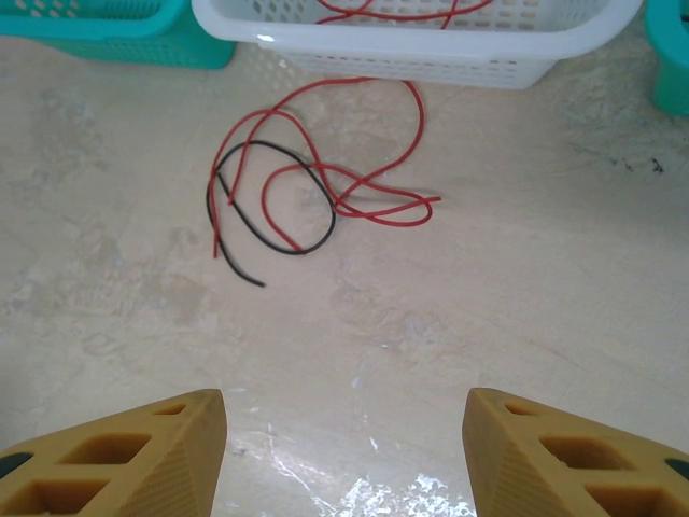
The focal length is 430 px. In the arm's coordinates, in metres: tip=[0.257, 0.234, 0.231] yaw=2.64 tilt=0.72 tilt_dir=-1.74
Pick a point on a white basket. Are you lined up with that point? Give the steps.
White basket: at (503, 45)
Where the gripper would land if it went straight down: (434, 365)
Offset right in the image: about 0.052 m
Offset up in the image: about 0.163 m
Image right, in the arm's axes = (cos(yaw), sin(yaw)) = (cos(2.64), sin(2.64)) = (-0.877, 0.481)
Image up, in the arm's axes = (-sin(yaw), cos(yaw)) = (-0.481, -0.877)
Move = offset right * image right + offset up * image up = 0.052 * (-0.877, 0.481) + 0.163 * (-0.481, -0.877) = (-0.124, -0.118) m
New position = tip + move = (0.257, 0.234) + (-0.124, -0.118) = (0.133, 0.116) m
Length of the move = sqrt((-0.124)^2 + (-0.118)^2) = 0.171 m
Lined up (within 0.02 m)? 0.171 >= 0.02, so no
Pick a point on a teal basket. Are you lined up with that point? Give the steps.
Teal basket: at (135, 31)
Where the gripper would land if it went straight down: (434, 365)
Offset right in the image: about -0.183 m
Offset up in the image: about 0.227 m
Image right, in the arm's axes = (cos(yaw), sin(yaw)) = (cos(2.64), sin(2.64)) = (-0.877, 0.481)
Image up, in the arm's axes = (-sin(yaw), cos(yaw)) = (-0.481, -0.877)
Move = offset right * image right + offset up * image up = -0.183 * (-0.877, 0.481) + 0.227 * (-0.481, -0.877) = (0.051, -0.287) m
New position = tip + move = (0.257, 0.234) + (0.051, -0.287) = (0.308, -0.053) m
Length of the move = sqrt(0.051^2 + (-0.287)^2) = 0.291 m
Lined up (within 0.02 m)? 0.291 >= 0.02, so no
